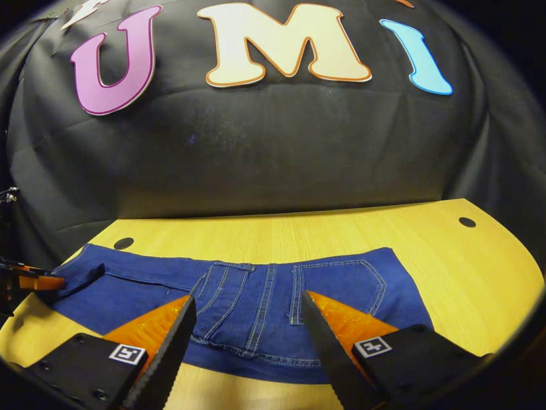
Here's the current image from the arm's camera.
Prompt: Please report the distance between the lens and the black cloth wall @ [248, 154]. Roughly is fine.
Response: The black cloth wall @ [248, 154] sits about 45 cm away.

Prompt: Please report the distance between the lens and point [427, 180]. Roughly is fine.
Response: Point [427, 180] sits about 48 cm away.

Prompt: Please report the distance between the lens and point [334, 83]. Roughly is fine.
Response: Point [334, 83] sits about 37 cm away.

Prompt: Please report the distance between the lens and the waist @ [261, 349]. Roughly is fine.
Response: The waist @ [261, 349] sits about 17 cm away.

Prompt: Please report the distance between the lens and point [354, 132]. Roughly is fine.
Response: Point [354, 132] sits about 43 cm away.

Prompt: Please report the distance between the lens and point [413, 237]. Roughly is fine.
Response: Point [413, 237] sits about 38 cm away.

